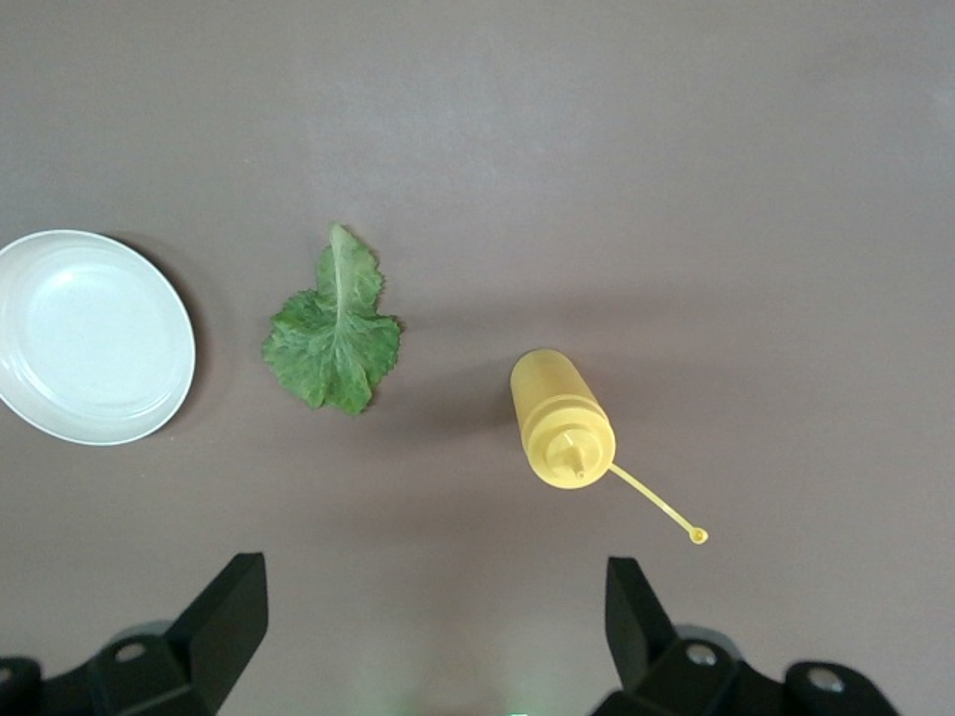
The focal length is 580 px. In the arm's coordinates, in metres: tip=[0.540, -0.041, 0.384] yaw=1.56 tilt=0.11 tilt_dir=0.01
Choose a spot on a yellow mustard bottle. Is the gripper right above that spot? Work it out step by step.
Yellow mustard bottle: at (561, 418)
Where the gripper would land: (464, 331)
Error right in the picture ≈ 0.068 m
Error up in the picture ≈ -0.031 m
Picture right, in the arm's axes = (cos(yaw), sin(yaw)) = (cos(1.56), sin(1.56)) = (0.011, 1.000)
Picture up, in the arm's axes = (-sin(yaw), cos(yaw)) = (-1.000, 0.011)
Move = error right × picture right + error up × picture up = 0.068 × (0.011, 1.000) + (-0.031) × (-1.000, 0.011) = (0.032, 0.068) m
Target = tip + move = (0.540, -0.041) + (0.032, 0.068) = (0.572, 0.027) m
Distance to move = √(0.032² + 0.068²) = 0.075 m
Lined up (within 0.02 m)? 0.075 ≥ 0.02, so no
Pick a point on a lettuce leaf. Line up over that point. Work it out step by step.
Lettuce leaf: at (333, 336)
Where the gripper would land: (464, 331)
Error right in the picture ≈ -0.119 m
Error up in the picture ≈ 0.000 m
Picture right, in the arm's axes = (cos(yaw), sin(yaw)) = (cos(1.56), sin(1.56)) = (0.011, 1.000)
Picture up, in the arm's axes = (-sin(yaw), cos(yaw)) = (-1.000, 0.011)
Move = error right × picture right + error up × picture up = -0.119 × (0.011, 1.000) + 0.000 × (-1.000, 0.011) = (-0.001, -0.119) m
Target = tip + move = (0.540, -0.041) + (-0.001, -0.119) = (0.539, -0.160) m
Distance to move = √((-0.001)² + (-0.119)²) = 0.119 m
Already lined up (within 0.02 m)? 0.119 ≥ 0.02, so no
